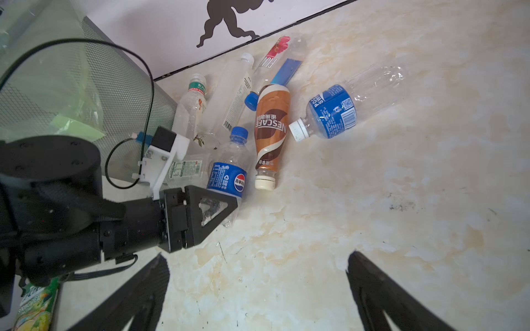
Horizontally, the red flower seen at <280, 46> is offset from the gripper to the right.
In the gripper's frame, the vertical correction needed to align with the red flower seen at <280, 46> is 10 cm up.
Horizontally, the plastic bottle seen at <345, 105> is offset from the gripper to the right.
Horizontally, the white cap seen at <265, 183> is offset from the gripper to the right.
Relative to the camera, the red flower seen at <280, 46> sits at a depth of 36 cm.
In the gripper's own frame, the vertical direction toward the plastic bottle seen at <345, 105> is up.
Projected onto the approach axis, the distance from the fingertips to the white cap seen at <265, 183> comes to 18 cm.
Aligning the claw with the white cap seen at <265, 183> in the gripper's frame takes 2 cm right and 7 cm down.
